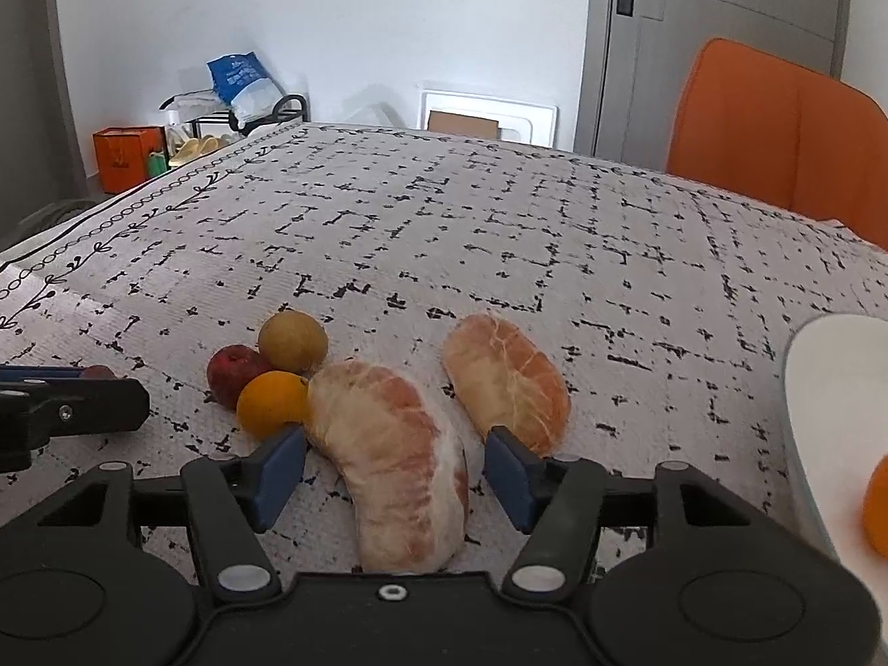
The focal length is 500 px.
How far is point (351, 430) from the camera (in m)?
0.153
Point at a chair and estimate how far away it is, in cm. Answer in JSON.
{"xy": [782, 140], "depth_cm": 52.8}
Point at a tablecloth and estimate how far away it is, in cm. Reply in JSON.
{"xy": [513, 221], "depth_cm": 30.4}
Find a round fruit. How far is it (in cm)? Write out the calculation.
Location: (292, 338)
Edge pixels: (259, 334), (327, 349)
Size in the image = sqrt((327 - 259)^2 + (349 - 334)^2) = 70 px
Actual size: about 2.8 cm
Distance = focal length * actual size / size in the image = 500 * 2.8 / 70 = 20.0 cm
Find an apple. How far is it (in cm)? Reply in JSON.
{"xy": [231, 372], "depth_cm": 17.7}
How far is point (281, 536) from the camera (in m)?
0.140
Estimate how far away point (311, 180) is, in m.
0.370
